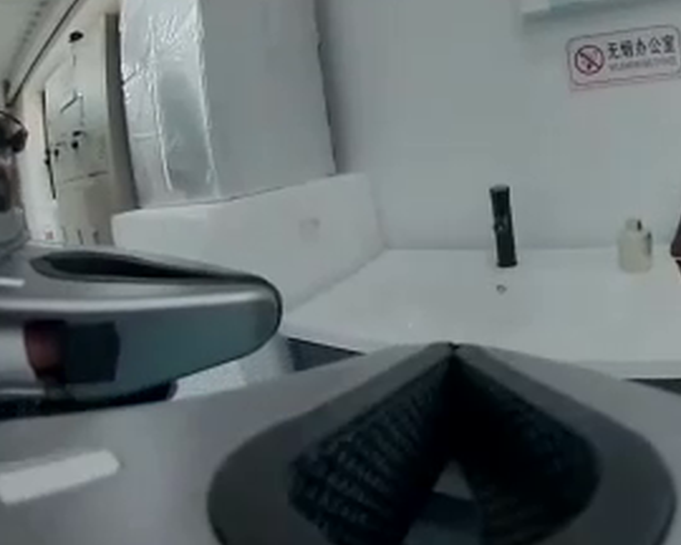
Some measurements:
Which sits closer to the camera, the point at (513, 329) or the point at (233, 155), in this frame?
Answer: point at (513, 329)
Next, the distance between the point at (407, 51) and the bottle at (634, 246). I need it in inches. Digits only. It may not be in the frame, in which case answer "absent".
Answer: 27.4
